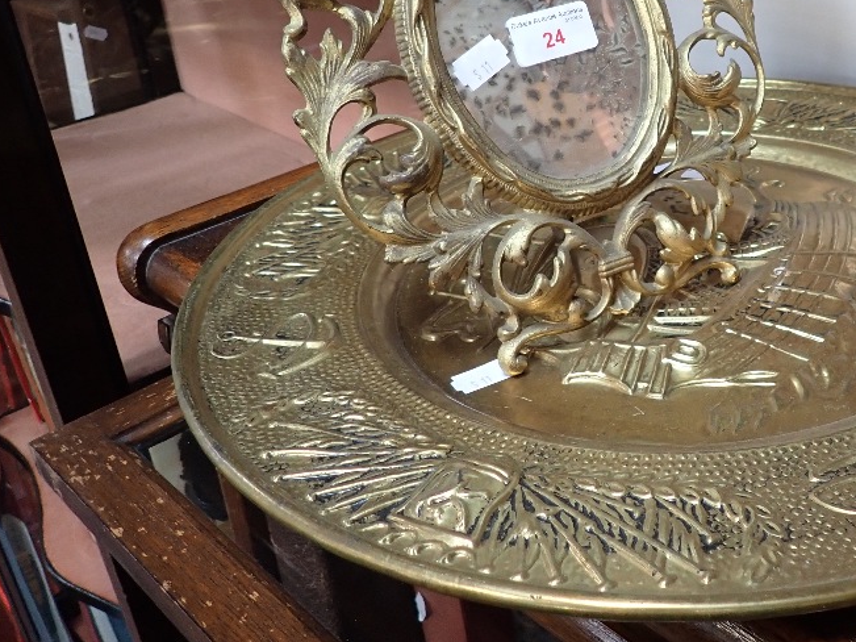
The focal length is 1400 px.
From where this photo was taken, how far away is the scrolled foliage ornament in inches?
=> 25
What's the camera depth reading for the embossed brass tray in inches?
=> 23
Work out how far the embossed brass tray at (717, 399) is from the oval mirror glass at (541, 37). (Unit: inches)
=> 7
